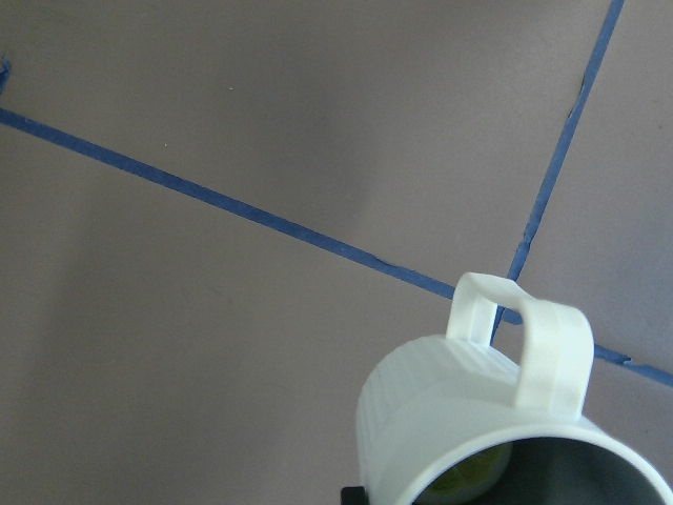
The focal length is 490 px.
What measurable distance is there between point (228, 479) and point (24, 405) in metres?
0.155

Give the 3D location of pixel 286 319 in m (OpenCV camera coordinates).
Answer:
(-0.038, 0.048, 0.366)

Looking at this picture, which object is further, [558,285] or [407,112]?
[558,285]

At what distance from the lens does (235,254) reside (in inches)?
14.11

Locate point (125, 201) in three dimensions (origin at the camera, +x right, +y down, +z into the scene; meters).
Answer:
(-0.150, -0.038, 0.347)

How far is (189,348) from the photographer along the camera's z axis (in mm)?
358

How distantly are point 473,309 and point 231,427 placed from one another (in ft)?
0.740

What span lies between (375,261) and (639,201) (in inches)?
8.75

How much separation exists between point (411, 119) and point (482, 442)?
284 mm

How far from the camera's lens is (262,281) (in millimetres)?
362

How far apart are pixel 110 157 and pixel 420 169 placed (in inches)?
8.81

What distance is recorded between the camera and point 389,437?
0.522ft

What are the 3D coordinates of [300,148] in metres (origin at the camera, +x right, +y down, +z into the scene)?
(-0.027, -0.078, 0.360)

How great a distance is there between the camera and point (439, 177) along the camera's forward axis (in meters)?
0.374

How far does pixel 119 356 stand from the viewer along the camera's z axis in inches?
13.88

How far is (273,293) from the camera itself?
36.4 cm

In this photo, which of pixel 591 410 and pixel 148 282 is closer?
pixel 148 282

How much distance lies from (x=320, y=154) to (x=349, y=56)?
0.075m

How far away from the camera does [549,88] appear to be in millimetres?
380

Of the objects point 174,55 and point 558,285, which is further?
point 558,285

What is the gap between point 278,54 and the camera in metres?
0.354
